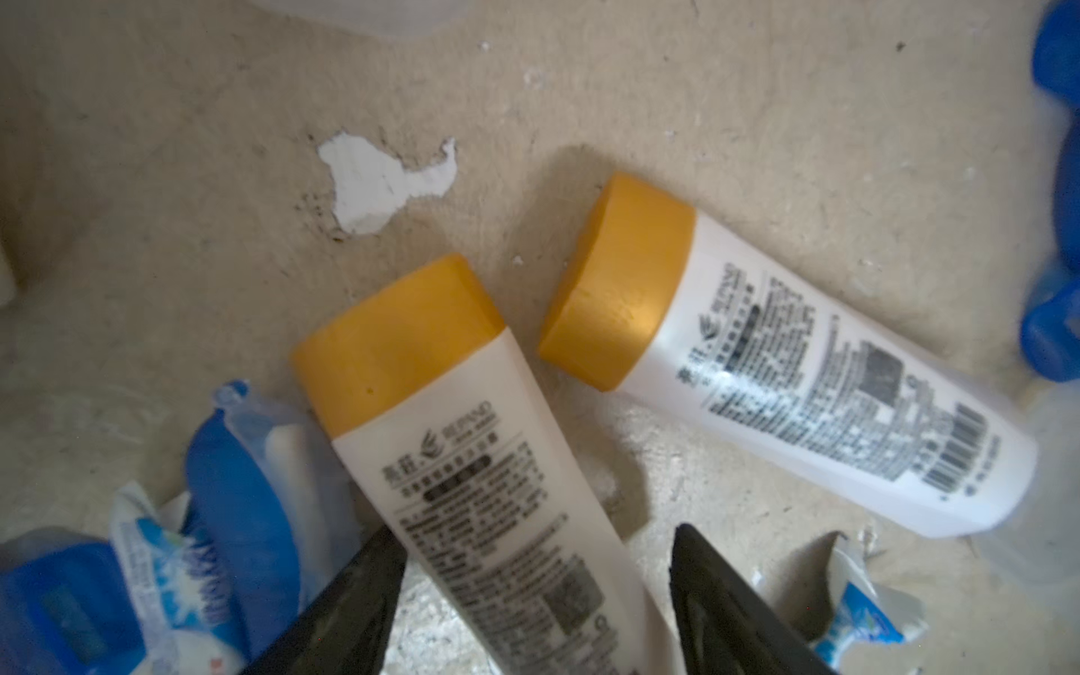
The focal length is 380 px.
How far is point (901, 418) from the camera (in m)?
0.08
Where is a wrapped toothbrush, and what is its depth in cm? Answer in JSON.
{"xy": [246, 467], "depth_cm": 7.7}
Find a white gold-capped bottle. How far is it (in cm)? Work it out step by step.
Location: (467, 432)
Endpoints: (404, 547), (572, 454)
Size in pixels = sqrt((572 - 404)^2 + (547 - 454)^2) = 192 px
True size: about 3.9 cm
Distance from the camera = focal length * true size / size in pixels = 380 * 3.9 / 192 = 7.7 cm
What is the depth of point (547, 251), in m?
0.09
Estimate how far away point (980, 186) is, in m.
0.11
